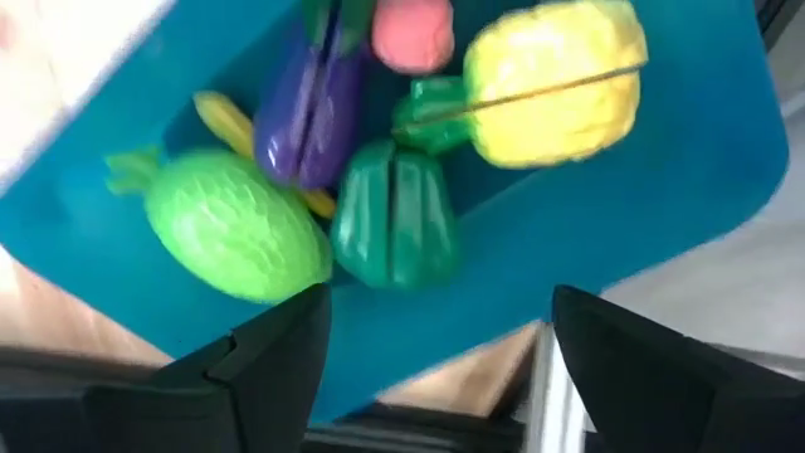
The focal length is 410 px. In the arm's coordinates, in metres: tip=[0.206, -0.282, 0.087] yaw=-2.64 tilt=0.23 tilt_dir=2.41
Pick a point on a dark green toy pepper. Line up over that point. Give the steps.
Dark green toy pepper: at (393, 230)
Going straight down, the gripper lands at: (424, 215)
Gap right in the picture ≈ -0.012 m
Gap up in the picture ≈ -0.005 m
Picture right, in the arm's axes = (cos(yaw), sin(yaw)) = (cos(-2.64), sin(-2.64)) = (-0.877, -0.481)
Picture up, in the arm's axes = (-sin(yaw), cos(yaw)) = (0.481, -0.877)
Move = gap right * picture right + gap up * picture up = -0.012 * (-0.877, -0.481) + (-0.005) * (0.481, -0.877) = (0.008, 0.010) m
Target = tip + move = (0.206, -0.282) + (0.008, 0.010) = (0.214, -0.272) m
Length of the move = sqrt(0.008^2 + 0.010^2) = 0.013 m
Lined up already (within 0.02 m)? 0.013 < 0.02, so yes
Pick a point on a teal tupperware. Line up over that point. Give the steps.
Teal tupperware: at (535, 213)
Going straight down, the gripper lands at: (424, 215)
Gap right in the picture ≈ 0.052 m
Gap up in the picture ≈ -0.015 m
Picture right, in the arm's axes = (cos(yaw), sin(yaw)) = (cos(-2.64), sin(-2.64)) = (-0.877, -0.481)
Picture up, in the arm's axes = (-sin(yaw), cos(yaw)) = (0.481, -0.877)
Move = gap right * picture right + gap up * picture up = 0.052 * (-0.877, -0.481) + (-0.015) * (0.481, -0.877) = (-0.053, -0.012) m
Target = tip + move = (0.206, -0.282) + (-0.053, -0.012) = (0.153, -0.294) m
Length of the move = sqrt((-0.053)^2 + (-0.012)^2) = 0.054 m
Lined up already (within 0.02 m)? 0.054 >= 0.02, so no
